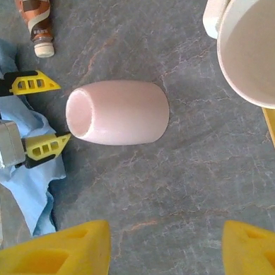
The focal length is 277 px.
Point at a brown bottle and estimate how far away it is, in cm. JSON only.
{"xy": [31, 4], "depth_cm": 47.2}
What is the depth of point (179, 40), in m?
0.329
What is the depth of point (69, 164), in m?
0.500
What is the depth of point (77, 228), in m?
0.083
